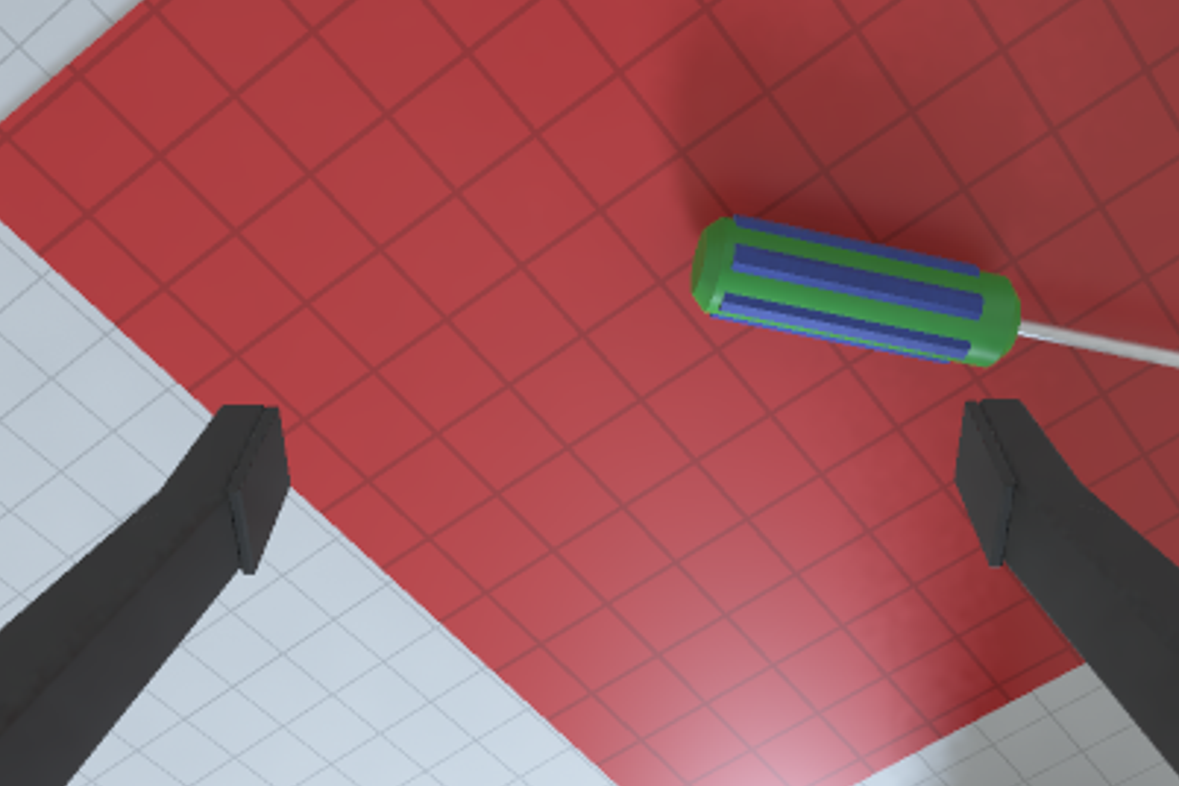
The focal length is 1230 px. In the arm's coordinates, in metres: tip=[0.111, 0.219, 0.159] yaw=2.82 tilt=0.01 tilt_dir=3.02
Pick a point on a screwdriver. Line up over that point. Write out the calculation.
Screwdriver: at (884, 297)
Going straight down, the gripper lands at: (620, 182)
Error right in the image: about 0.052 m
Error up in the image: about -0.016 m
Image right, in the arm's axes = (cos(yaw), sin(yaw)) = (cos(2.82), sin(2.82)) = (-0.949, 0.316)
Image up, in the arm's axes = (-sin(yaw), cos(yaw)) = (-0.316, -0.949)
Move = error right * image right + error up * image up = 0.052 * (-0.949, 0.316) + (-0.016) * (-0.316, -0.949) = (-0.044, 0.032) m
New position = tip + move = (0.111, 0.219) + (-0.044, 0.032) = (0.067, 0.251) m
Distance to move = sqrt((-0.044)^2 + 0.032^2) = 0.054 m
Lined up before the move (within 0.02 m)? 0.054 >= 0.02, so no
